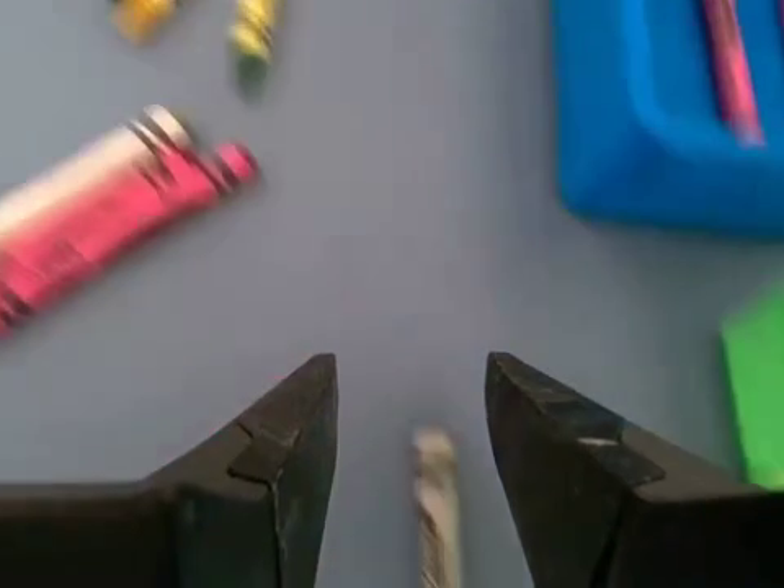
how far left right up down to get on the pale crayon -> right: 0.01 m, down: 0.04 m
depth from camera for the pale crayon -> approx. 0.13 m
